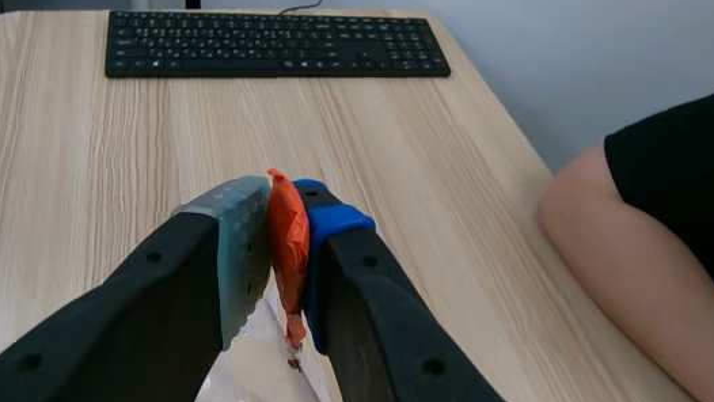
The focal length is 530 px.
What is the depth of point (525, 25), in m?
0.743
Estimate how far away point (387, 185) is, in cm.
54.1
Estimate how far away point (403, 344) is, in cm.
7.0
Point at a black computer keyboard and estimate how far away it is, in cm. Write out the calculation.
Position in the image: (149, 44)
Opposite edges: (107, 44), (437, 44)
Size in the image = 437 - 107 = 330 px
Physical size ≈ 41.4 cm
Distance = focal length × physical size / size in the image = 530 × 41.4 / 330 = 66.5 cm
